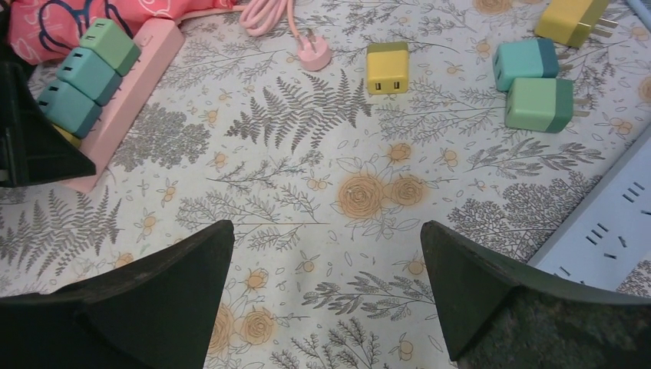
If the camera photo were rotated 180 degrees, which side of the yellow plug cube at pixel (387, 55) would the pink power strip appear on: right or left? Answer: Right
After releasing the teal plug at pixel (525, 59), which way in the camera image should the wrist move to get to the pink power strip, left or right? Answer: Left
If the yellow plug cube at pixel (387, 55) slides left in the image, does the sideways gap between it and the teal plug get smaller? Answer: No
